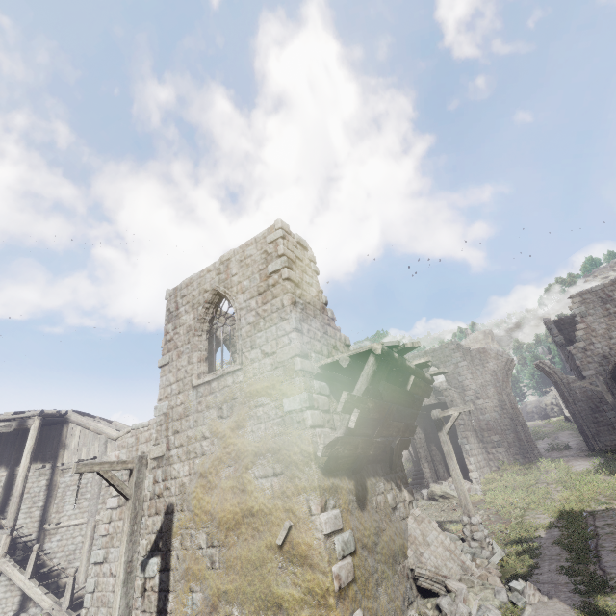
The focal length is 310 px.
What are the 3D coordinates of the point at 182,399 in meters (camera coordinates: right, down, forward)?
(-4.04, 2.96, 9.91)

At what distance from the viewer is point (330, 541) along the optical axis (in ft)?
20.3

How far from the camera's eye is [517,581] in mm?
7797

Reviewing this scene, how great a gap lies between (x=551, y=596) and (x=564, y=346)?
25.1 m

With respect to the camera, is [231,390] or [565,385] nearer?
[231,390]

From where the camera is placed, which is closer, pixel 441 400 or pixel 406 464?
pixel 441 400

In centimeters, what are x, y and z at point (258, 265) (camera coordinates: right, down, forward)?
(-162, -140, 1005)

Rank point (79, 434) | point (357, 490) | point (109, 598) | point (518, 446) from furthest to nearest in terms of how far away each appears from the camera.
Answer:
point (518, 446), point (79, 434), point (109, 598), point (357, 490)

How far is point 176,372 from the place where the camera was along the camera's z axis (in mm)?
10555

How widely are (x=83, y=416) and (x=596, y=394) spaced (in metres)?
35.5

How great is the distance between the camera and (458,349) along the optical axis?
28094 millimetres

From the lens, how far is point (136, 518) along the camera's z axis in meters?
7.01

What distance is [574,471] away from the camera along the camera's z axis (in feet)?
58.5

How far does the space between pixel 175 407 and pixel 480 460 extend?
73.8 ft

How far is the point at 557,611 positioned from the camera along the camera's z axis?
6.64 m

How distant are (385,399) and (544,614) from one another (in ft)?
17.6

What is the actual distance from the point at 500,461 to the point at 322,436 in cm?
2394

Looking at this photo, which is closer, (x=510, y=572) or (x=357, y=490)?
(x=357, y=490)

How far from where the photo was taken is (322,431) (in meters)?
7.42

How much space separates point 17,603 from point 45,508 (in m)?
3.84

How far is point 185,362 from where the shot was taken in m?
10.5

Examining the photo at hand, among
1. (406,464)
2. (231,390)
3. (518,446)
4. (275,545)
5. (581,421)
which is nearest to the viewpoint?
(275,545)

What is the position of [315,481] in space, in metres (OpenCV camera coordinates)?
(0.15, 3.71, 6.58)
